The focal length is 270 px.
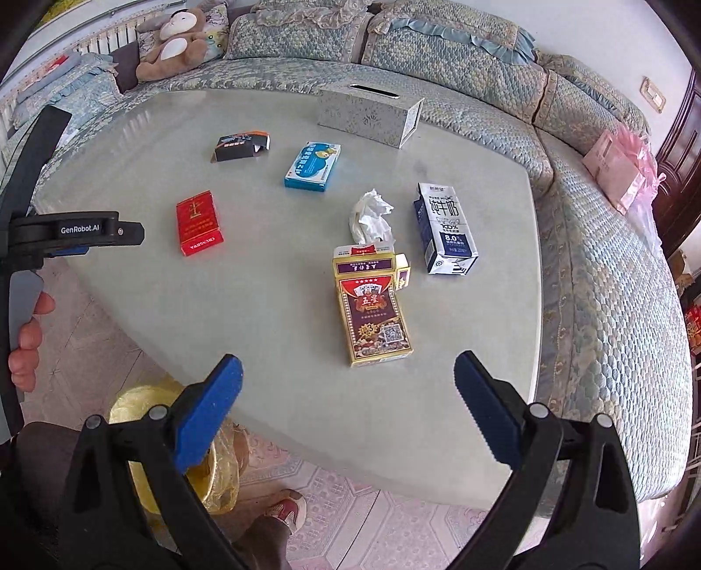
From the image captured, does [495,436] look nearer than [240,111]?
Yes

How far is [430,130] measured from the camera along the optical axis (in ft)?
1.746

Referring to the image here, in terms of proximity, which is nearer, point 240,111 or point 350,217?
point 350,217

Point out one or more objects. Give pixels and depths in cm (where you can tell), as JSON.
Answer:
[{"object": "quilted blue sofa", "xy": [613, 281]}, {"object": "gold card box", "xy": [372, 316], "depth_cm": 25.7}]

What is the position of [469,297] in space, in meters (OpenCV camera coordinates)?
(0.142, 0.019, 0.301)

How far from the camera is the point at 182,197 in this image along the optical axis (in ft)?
1.161

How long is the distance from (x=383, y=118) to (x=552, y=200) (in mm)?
654

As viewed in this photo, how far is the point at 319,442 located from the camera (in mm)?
210

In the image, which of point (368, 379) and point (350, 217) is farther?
point (350, 217)

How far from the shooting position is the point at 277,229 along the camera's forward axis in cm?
33.1

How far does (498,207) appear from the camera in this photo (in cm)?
40.4

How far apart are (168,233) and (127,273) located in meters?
0.085

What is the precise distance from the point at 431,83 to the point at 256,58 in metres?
1.040

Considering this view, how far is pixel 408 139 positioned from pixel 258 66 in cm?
112.9

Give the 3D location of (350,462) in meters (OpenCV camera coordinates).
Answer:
(-0.001, 0.162, 0.202)

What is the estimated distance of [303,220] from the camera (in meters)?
0.343

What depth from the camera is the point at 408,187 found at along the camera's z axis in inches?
15.72

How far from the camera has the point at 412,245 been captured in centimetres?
33.5
